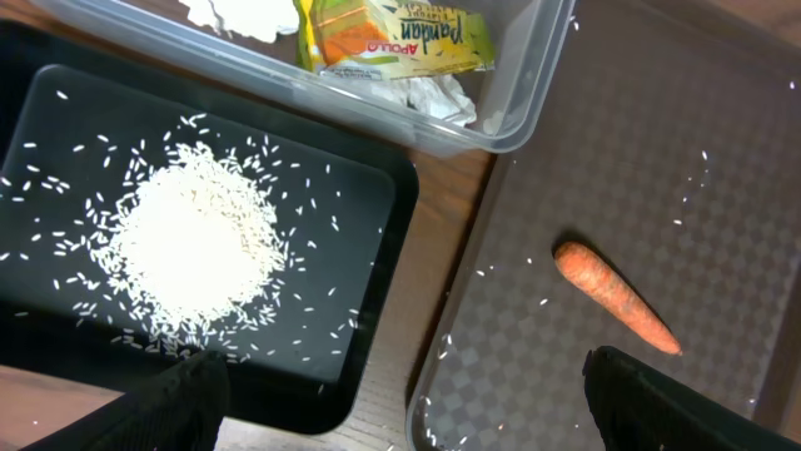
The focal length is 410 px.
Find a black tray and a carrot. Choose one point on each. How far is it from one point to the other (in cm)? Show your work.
Black tray: pixel (129, 102), depth ~ 27.0 cm
Carrot: pixel (585, 269), depth ~ 29.0 cm
Difference across the image ~ 33.4 cm
Depth difference = 29.0 - 27.0 = 2.0 cm
Straight-line distance = sqrt(difference across the image**2 + depth difference**2) = sqrt(33.4**2 + 2.0**2) = 33.5 cm
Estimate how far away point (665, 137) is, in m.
0.324
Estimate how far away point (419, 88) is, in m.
0.274
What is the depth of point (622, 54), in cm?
31.9
